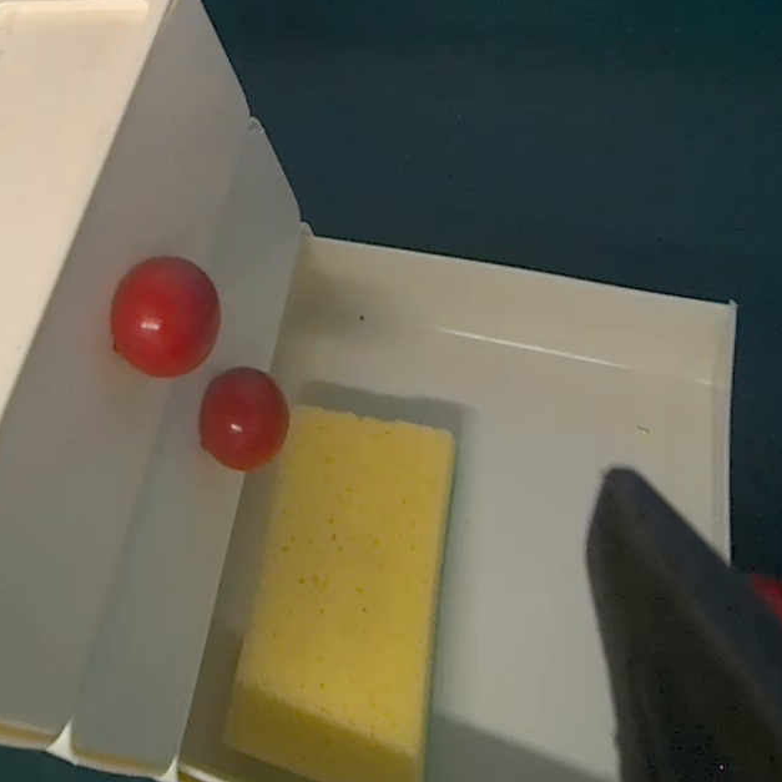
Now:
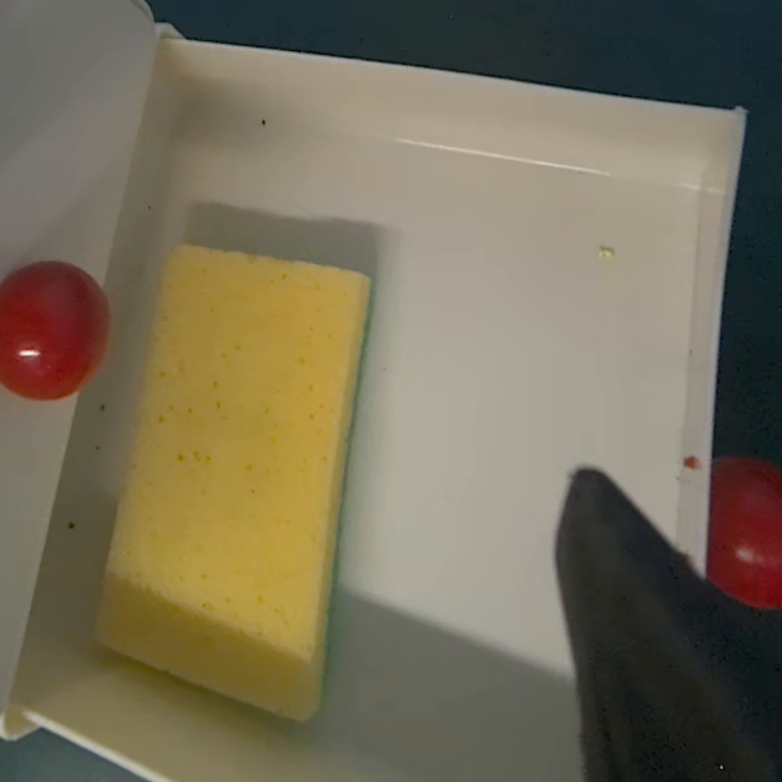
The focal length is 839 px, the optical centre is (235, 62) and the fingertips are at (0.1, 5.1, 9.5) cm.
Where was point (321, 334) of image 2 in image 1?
[419, 479]
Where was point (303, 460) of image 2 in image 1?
[407, 584]
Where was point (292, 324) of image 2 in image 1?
[395, 471]
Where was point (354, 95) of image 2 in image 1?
[441, 293]
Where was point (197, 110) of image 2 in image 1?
[312, 304]
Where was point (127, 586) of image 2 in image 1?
[256, 693]
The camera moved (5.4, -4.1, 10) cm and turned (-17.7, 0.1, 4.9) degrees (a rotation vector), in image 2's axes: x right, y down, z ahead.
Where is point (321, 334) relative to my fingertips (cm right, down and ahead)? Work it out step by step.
In image 1: (419, 479)
Lens distortion: small, but non-square pixels can throw off triangulation
Depth ≈ 26.7 cm
Right of the camera ≈ 2.7 cm
Down from the camera ≈ 8.1 cm
Offset = (right, down, depth) - fingertips = (2.7, 8.1, 26.7) - (0.1, 5.1, 9.5) = (2.6, 3.0, 17.2) cm
Between the fingers? no
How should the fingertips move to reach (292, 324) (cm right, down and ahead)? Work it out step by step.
In image 1: (395, 471)
Lens distortion: small, but non-square pixels can throw off triangulation
Depth ≈ 27.1 cm
Right of the camera ≈ 1.9 cm
Down from the camera ≈ 7.9 cm
Offset = (right, down, depth) - fingertips = (1.9, 7.9, 27.1) - (0.1, 5.1, 9.5) = (1.8, 2.8, 17.6) cm
Between the fingers? no
